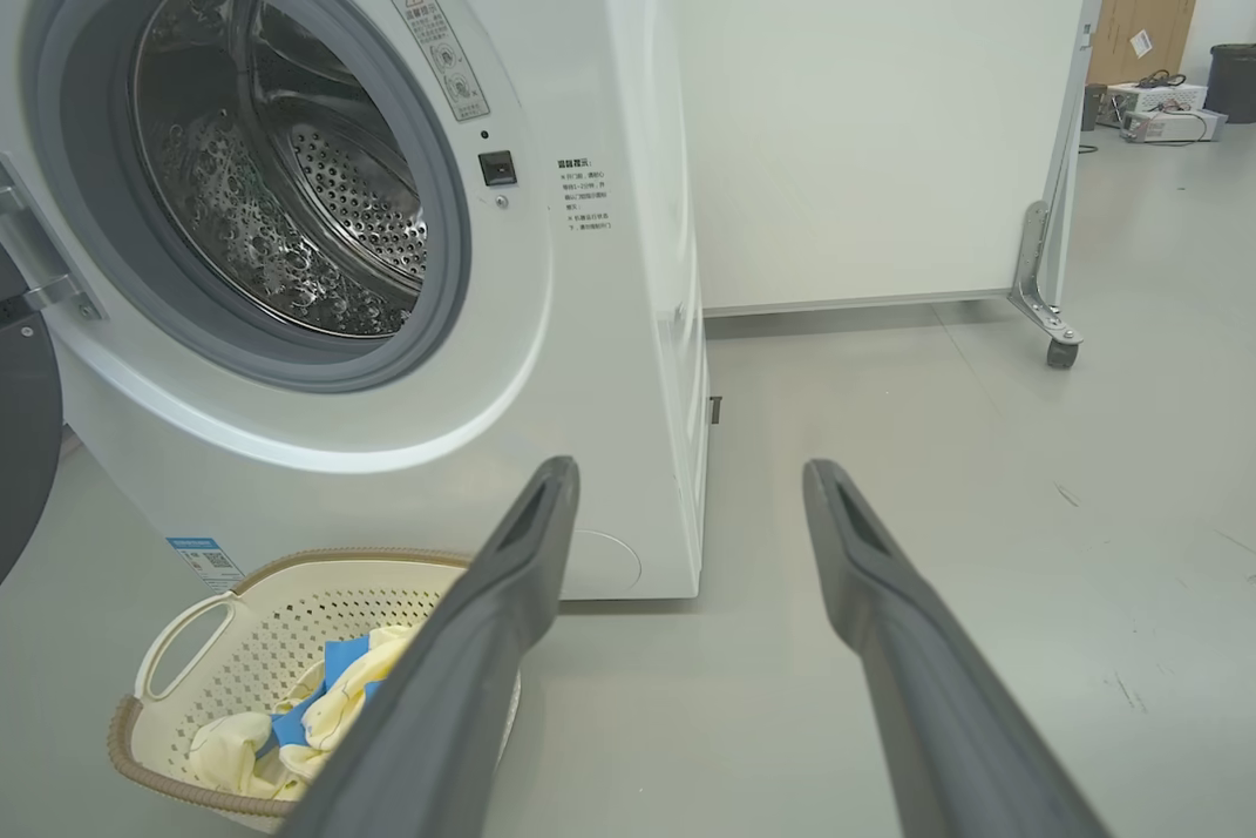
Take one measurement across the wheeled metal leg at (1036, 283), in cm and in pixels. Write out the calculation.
Real size ≈ 24.4 cm
Edges: (1022, 227), (1057, 368)
Apparent size = sqrt((1057 - 1022)^2 + (368 - 227)^2) = 145 px
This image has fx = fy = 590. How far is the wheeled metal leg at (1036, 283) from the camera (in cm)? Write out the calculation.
Depth = focal length * real size / apparent size = 590 * 24.4 / 145 = 99.3 cm
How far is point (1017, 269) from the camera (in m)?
0.991
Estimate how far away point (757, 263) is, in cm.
100.7
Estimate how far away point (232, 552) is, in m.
0.598
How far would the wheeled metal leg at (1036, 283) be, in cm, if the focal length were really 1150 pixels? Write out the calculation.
Depth = focal length * real size / apparent size = 1150 * 24.4 / 145 = 193.5 cm
